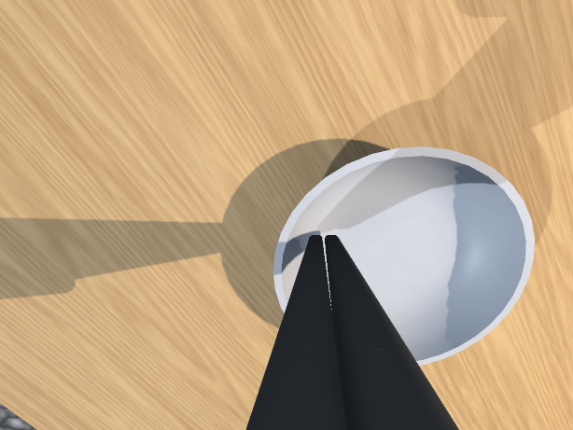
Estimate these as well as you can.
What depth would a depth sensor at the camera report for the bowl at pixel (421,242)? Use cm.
13.3 centimetres
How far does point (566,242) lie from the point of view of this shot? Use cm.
13.4 centimetres
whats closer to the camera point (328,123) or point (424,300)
point (328,123)
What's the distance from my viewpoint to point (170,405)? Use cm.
18.6 centimetres
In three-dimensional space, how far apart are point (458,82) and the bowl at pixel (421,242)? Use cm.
6.4 centimetres
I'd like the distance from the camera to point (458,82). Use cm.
11.2 centimetres
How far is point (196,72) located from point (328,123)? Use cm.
5.1 centimetres
